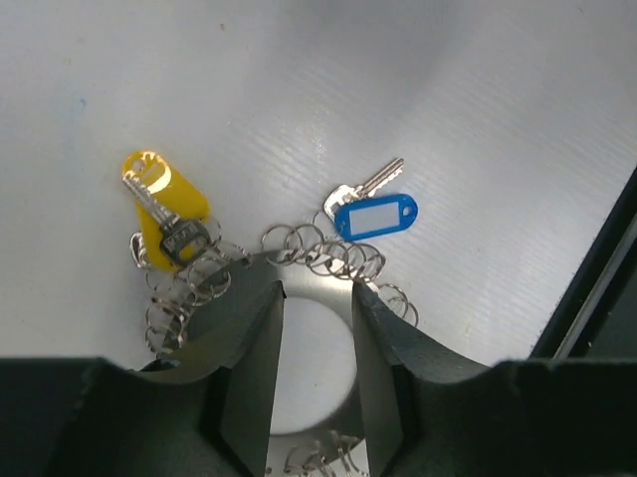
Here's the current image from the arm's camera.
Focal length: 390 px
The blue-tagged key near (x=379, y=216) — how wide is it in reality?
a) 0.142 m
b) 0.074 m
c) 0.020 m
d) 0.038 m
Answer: c)
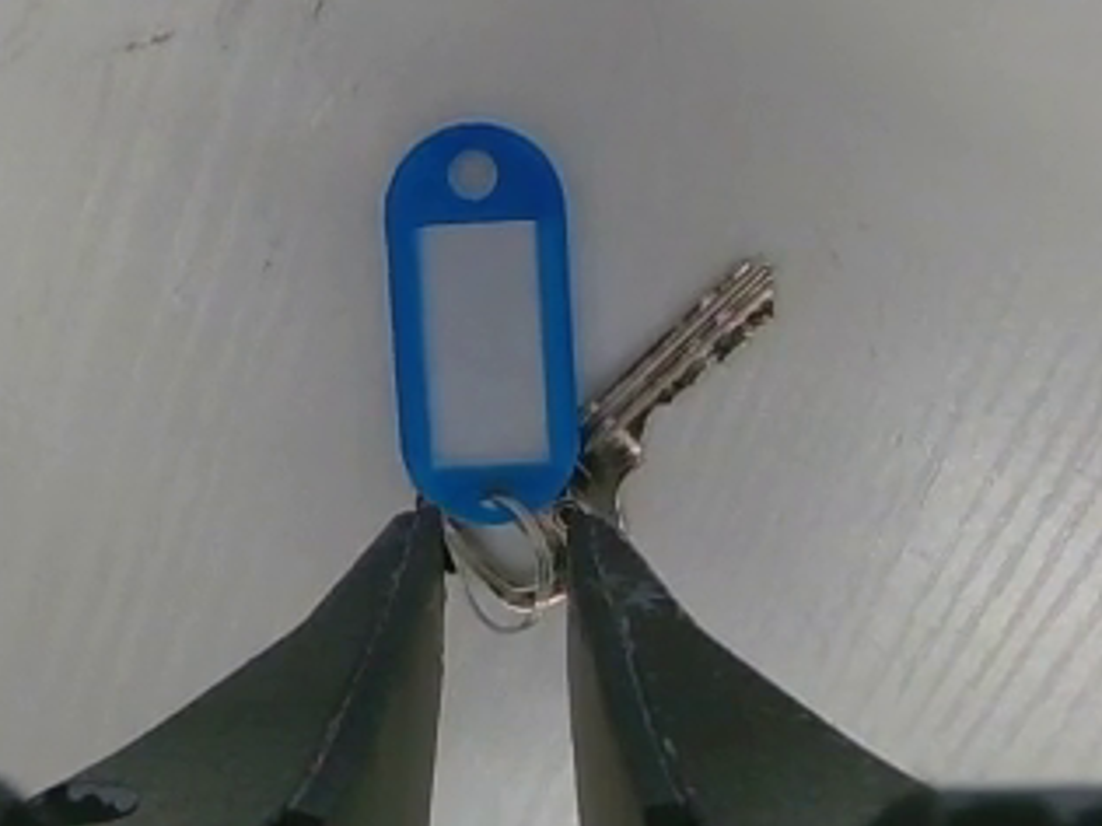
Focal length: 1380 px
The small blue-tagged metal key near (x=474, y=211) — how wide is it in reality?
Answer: 0.021 m
